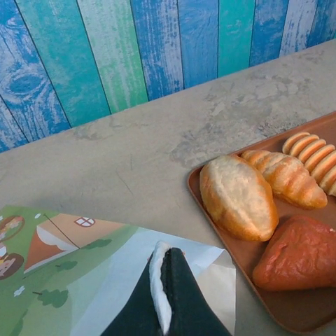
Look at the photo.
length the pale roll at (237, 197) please It's about 132 millimeters long.
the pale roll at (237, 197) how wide I'd say 92 millimeters.
